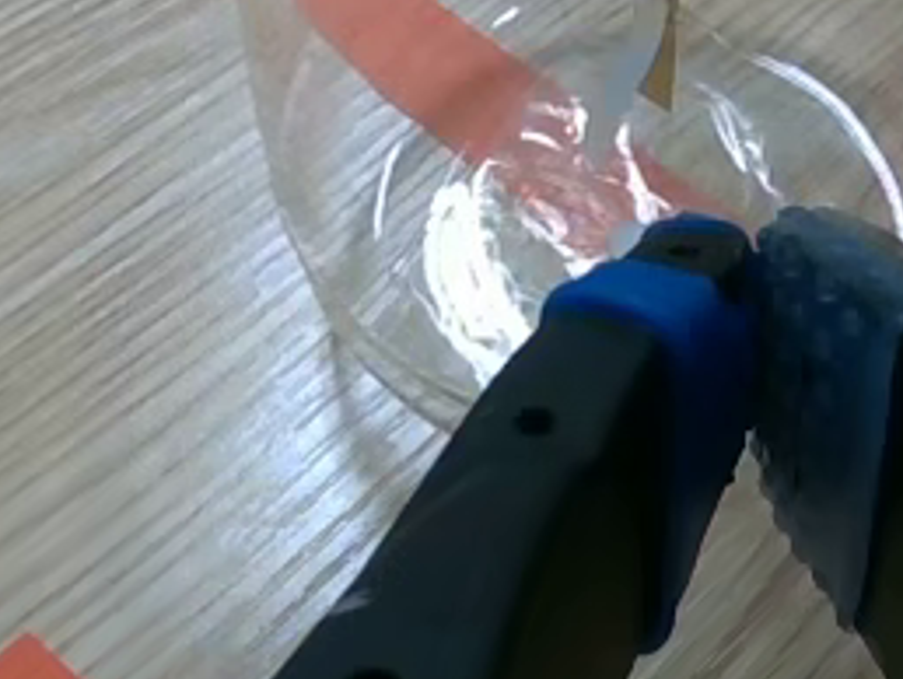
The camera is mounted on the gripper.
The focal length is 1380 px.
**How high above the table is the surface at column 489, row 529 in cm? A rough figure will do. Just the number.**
8

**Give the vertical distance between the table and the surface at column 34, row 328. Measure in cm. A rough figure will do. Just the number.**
0

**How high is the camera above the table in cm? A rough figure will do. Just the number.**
16

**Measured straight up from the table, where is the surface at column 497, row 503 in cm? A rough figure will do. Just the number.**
8

